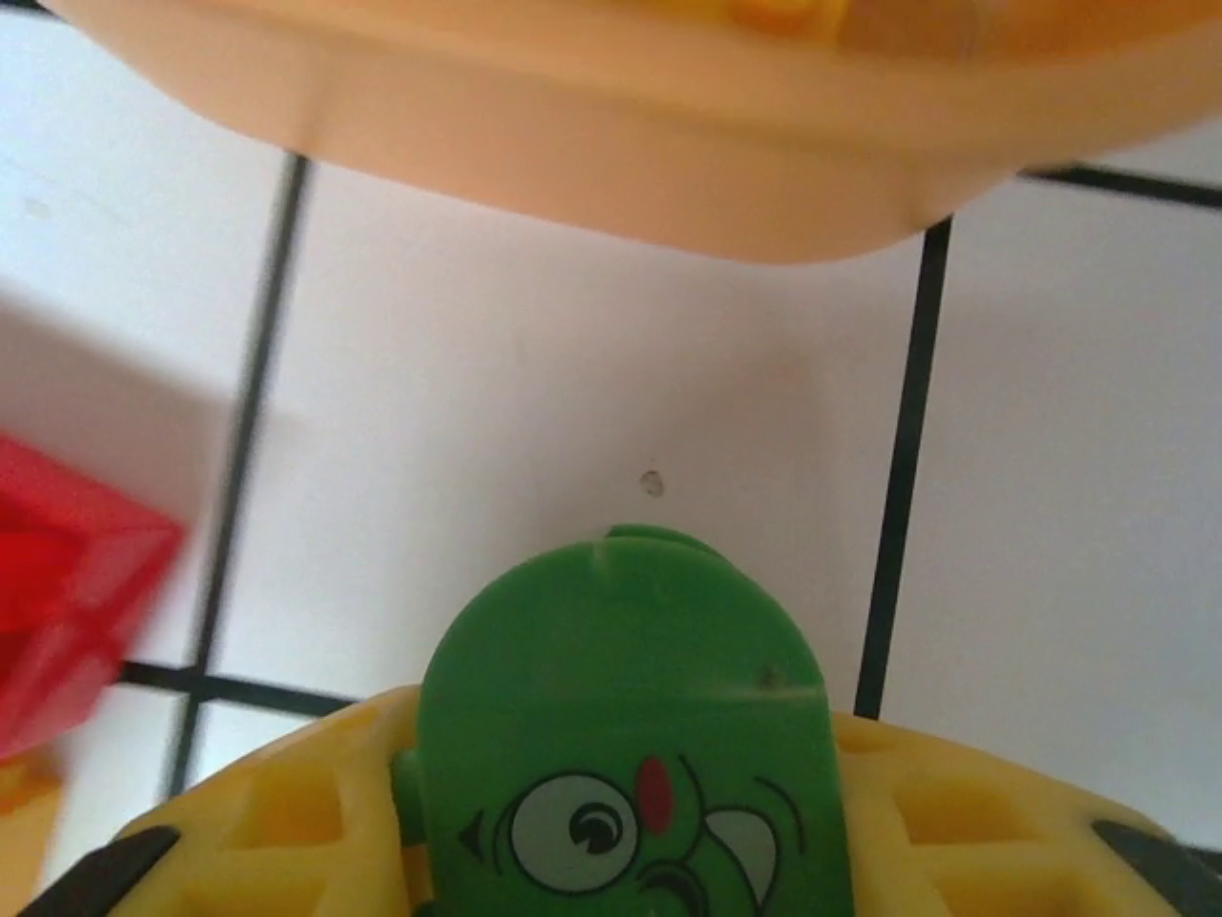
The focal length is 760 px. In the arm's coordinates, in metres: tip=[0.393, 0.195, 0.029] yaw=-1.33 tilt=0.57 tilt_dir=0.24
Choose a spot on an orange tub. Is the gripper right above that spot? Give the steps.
Orange tub: pixel (611, 134)
Going straight down, the gripper lands at: (627, 745)
Offset right in the image ≈ 0.000 m
Offset up in the image ≈ 0.061 m
Image right, in the arm's axes = (cos(yaw), sin(yaw)) = (cos(-1.33), sin(-1.33)) = (0.238, -0.971)
Image up, in the arm's axes = (-sin(yaw), cos(yaw)) = (0.971, 0.238)
Move = offset right · image right + offset up · image up = 0.000 · (0.238, -0.971) + 0.061 · (0.971, 0.238) = (0.059, 0.015) m
Target = tip + move = (0.393, 0.195) + (0.059, 0.015) = (0.452, 0.210) m
Distance to move = √(0.059² + 0.015²) = 0.061 m
Lined up (within 0.02 m)? 0.061 ≥ 0.02, so no
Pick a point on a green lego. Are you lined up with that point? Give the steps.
Green lego: pixel (621, 747)
Going straight down, the gripper lands at: (627, 745)
Offset right in the image ≈ 0.000 m
Offset up in the image ≈ 0.007 m
Image right, in the arm's axes = (cos(yaw), sin(yaw)) = (cos(-1.33), sin(-1.33)) = (0.238, -0.971)
Image up, in the arm's axes = (-sin(yaw), cos(yaw)) = (0.971, 0.238)
Move = offset right · image right + offset up · image up = 0.000 · (0.238, -0.971) + 0.007 · (0.971, 0.238) = (0.007, 0.002) m
Target = tip + move = (0.393, 0.195) + (0.007, 0.002) = (0.400, 0.197) m
Distance to move = √(0.007² + 0.002²) = 0.007 m
Lined up (within 0.02 m)? 0.007 < 0.02, so yes
